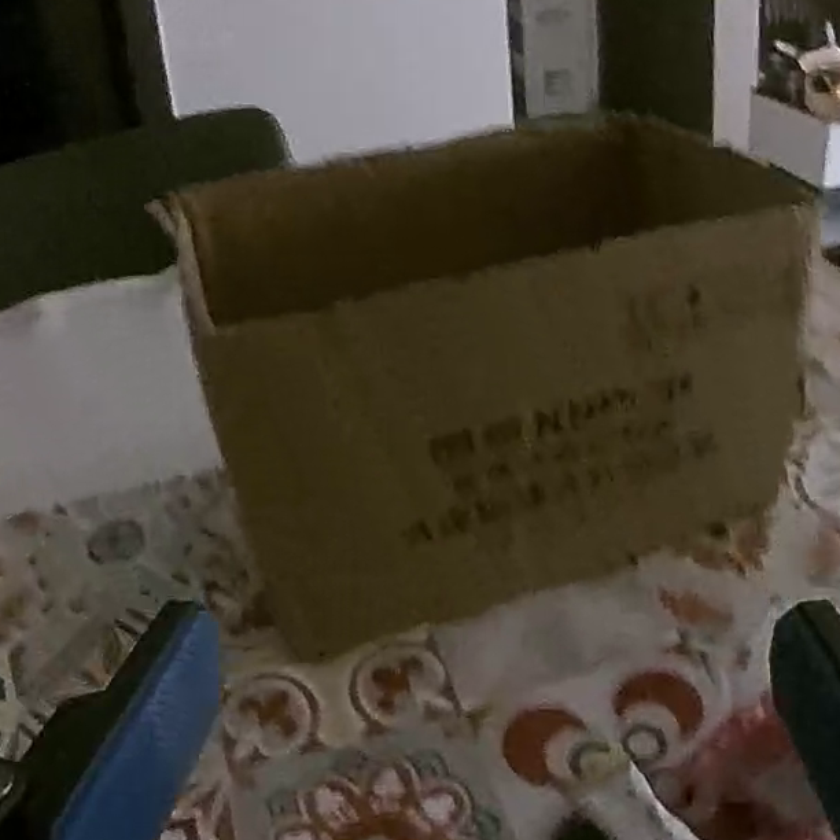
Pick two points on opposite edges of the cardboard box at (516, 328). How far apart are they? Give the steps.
Physical size ≈ 20.8 cm
Edge pixels: (468, 137), (579, 578)
Apparent size = √((579 - 468)² + (578 - 137)²) = 455 px
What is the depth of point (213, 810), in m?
0.262
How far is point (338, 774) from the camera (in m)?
0.276
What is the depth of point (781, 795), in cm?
23.8
